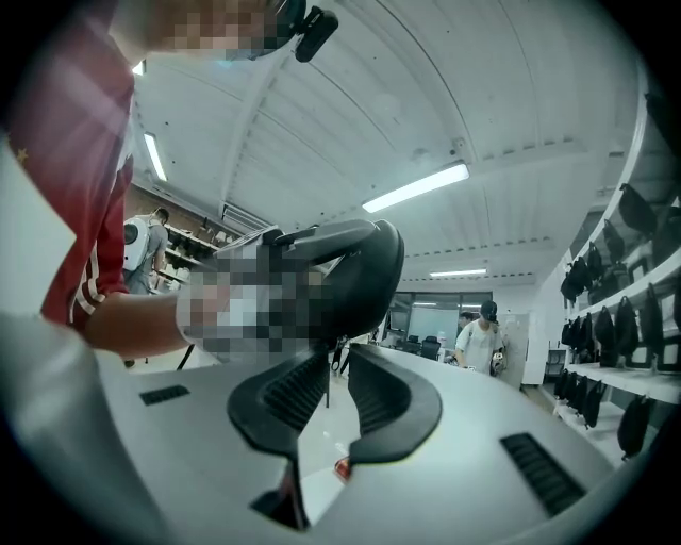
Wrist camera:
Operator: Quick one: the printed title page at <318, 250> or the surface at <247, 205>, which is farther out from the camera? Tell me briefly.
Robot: I can't spot any printed title page.
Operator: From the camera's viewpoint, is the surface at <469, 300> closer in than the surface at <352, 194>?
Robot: No
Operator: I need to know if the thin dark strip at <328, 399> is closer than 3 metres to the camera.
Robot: Yes
